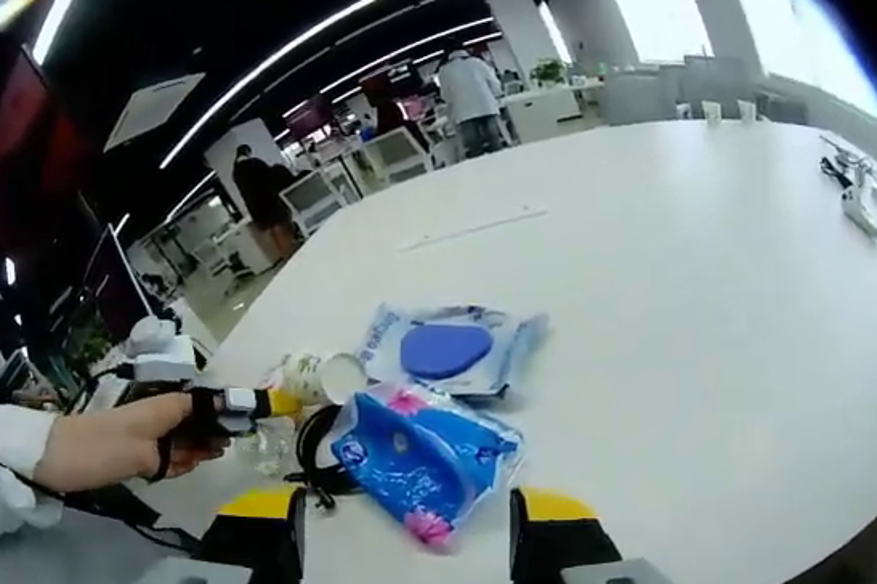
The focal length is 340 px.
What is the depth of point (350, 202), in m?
3.154
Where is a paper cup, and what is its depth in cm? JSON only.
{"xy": [315, 377], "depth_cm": 32.2}
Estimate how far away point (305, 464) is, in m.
0.316
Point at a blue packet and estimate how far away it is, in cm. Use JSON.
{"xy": [422, 453], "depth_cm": 24.7}
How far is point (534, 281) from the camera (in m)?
0.389
